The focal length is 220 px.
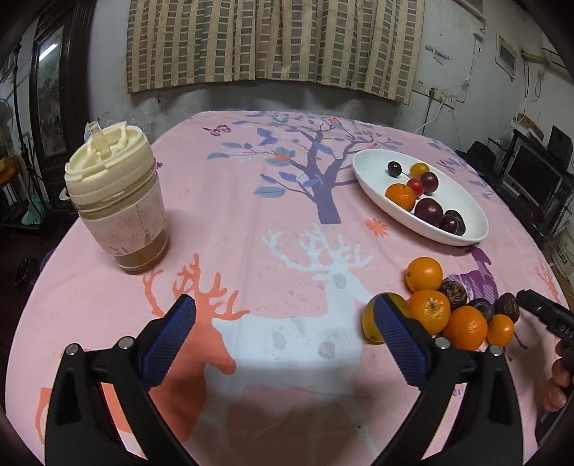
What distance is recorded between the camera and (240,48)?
63.8 centimetres

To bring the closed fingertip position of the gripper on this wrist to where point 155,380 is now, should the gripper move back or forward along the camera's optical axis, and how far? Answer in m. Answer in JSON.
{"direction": "back", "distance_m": 0.071}

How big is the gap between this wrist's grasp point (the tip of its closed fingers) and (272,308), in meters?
0.044

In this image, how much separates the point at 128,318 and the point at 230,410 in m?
0.111

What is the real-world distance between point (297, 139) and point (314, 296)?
35.3 centimetres

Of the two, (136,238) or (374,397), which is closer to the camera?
(374,397)

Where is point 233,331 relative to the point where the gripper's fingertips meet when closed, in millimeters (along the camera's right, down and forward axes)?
(-37, 35, 18)

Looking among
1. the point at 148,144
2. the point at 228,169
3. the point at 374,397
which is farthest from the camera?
the point at 228,169

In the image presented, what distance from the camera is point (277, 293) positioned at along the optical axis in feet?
0.584

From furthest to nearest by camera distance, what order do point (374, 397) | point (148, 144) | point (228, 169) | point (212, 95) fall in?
point (212, 95), point (228, 169), point (148, 144), point (374, 397)

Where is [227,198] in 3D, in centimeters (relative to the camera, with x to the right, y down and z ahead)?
(-7.0, -4.6, 26.3)

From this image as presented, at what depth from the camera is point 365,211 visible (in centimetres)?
27.2

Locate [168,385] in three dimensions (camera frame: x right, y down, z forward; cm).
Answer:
(-8.0, 10.3, 11.0)

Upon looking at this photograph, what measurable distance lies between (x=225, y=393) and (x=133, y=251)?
133mm

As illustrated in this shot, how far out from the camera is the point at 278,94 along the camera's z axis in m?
0.924

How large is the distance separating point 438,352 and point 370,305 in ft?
0.310

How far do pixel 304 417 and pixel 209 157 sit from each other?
14.62 inches

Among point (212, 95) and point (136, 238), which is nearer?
point (136, 238)

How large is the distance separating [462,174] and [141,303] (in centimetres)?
73.0

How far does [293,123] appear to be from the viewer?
0.523m

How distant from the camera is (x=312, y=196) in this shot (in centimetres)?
28.3

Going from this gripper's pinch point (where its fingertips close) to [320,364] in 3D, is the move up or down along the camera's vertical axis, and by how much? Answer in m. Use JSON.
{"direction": "down", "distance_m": 0.057}

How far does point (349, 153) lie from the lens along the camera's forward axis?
41.0cm

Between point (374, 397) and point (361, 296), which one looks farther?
point (361, 296)

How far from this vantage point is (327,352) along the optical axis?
0.475ft

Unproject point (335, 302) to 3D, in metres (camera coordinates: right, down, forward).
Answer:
(0.044, 0.056, 0.177)

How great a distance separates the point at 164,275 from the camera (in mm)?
179
